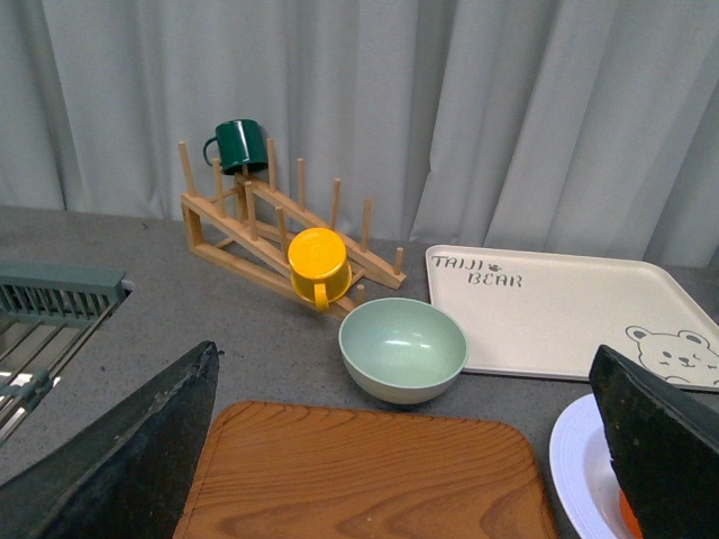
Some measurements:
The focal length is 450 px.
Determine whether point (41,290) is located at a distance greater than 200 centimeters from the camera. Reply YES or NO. NO.
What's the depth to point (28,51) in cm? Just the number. 66.3
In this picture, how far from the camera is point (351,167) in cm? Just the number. 70.8
